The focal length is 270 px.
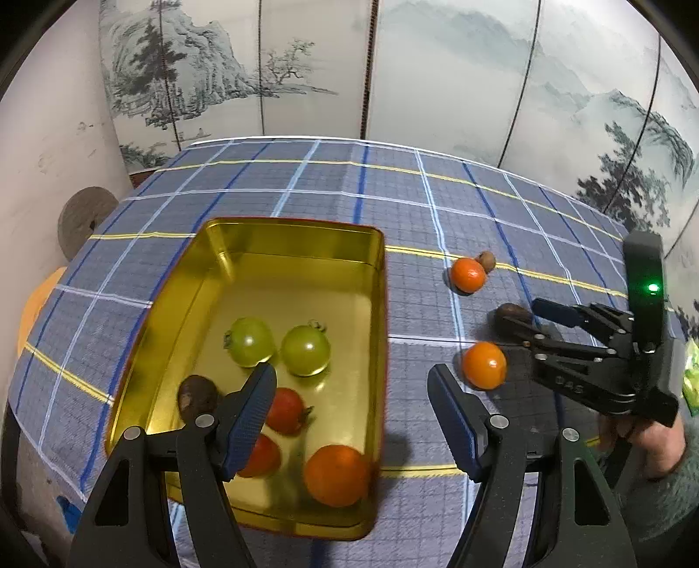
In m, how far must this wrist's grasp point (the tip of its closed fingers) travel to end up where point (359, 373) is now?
0.07

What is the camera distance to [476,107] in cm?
62.7

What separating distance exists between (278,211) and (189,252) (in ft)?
0.47

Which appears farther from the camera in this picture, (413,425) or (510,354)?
(510,354)

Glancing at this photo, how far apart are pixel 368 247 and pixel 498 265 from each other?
0.17 m

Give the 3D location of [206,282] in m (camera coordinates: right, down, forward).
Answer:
(-0.143, -0.014, 0.240)

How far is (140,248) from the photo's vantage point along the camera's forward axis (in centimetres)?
27.2

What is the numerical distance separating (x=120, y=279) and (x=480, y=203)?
525 millimetres

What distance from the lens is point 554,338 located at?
0.23 m

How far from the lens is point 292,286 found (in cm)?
24.7

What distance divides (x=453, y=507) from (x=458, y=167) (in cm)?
54.3

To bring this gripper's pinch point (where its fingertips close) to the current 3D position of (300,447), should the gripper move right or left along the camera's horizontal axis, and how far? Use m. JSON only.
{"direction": "left", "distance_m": 0.033}

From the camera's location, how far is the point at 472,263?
0.24m

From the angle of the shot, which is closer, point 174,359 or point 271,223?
point 174,359

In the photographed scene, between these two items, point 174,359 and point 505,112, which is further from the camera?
point 505,112

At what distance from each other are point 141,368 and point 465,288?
28.9 centimetres

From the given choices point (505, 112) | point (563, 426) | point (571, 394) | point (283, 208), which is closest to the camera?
point (571, 394)

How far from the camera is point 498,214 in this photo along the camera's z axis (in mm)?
366

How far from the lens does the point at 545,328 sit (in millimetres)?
234

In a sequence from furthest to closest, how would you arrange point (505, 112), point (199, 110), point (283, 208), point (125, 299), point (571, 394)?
1. point (199, 110)
2. point (505, 112)
3. point (283, 208)
4. point (125, 299)
5. point (571, 394)

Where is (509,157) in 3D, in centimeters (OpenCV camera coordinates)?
(55.7, -48.4, 72.5)

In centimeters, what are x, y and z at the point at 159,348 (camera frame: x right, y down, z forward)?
(-15.3, 4.2, 17.4)

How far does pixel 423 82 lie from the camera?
603 millimetres

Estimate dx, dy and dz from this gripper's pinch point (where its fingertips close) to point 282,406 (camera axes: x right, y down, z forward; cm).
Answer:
(-4.2, 3.4, 2.3)

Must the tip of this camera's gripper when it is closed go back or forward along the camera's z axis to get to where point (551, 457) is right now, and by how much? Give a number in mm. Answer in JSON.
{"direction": "back", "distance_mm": 75}

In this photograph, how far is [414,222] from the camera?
0.33 m

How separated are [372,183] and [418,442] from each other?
0.35 meters
